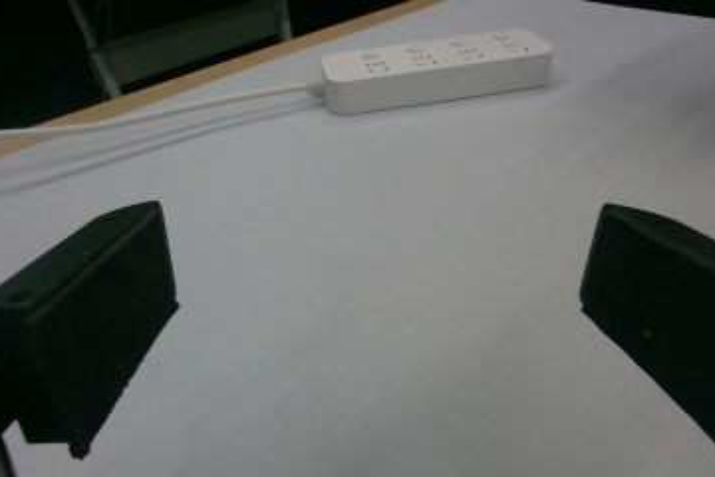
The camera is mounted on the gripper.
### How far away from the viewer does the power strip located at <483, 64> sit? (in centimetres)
It's roughly 36.8 centimetres from the lens.

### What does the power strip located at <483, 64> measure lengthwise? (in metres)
0.197 metres or so.

